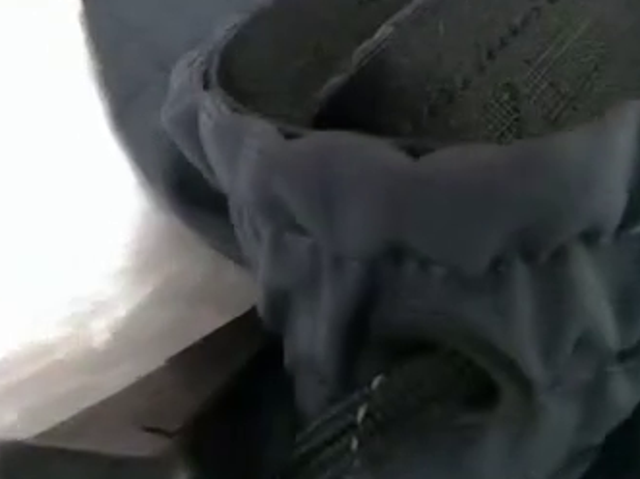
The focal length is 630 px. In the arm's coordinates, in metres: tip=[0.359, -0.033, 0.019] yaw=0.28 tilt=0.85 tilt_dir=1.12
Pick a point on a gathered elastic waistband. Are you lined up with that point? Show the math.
Gathered elastic waistband: pixel (544, 221)
Where the gripper would land if lowered straight down: (451, 316)
Error right in the picture ≈ -0.024 m, after correcting for the viewing angle (in raw pixels, the point is right of the landing spot)
Error up in the picture ≈ 0.006 m
Picture right, in the arm's axes = (cos(yaw), sin(yaw)) = (cos(0.28), sin(0.28)) = (0.961, 0.276)
Picture up, in the arm's axes = (-sin(yaw), cos(yaw)) = (-0.276, 0.961)
Move = error right × picture right + error up × picture up = -0.024 × (0.961, 0.276) + 0.006 × (-0.276, 0.961) = (-0.025, -0.001) m
New position = tip + move = (0.359, -0.033) + (-0.025, -0.001) = (0.334, -0.034) m
Length of the move = √((-0.025)² + (-0.001)²) = 0.025 m
Lined up (within 0.02 m)? 0.025 ≥ 0.02, so no
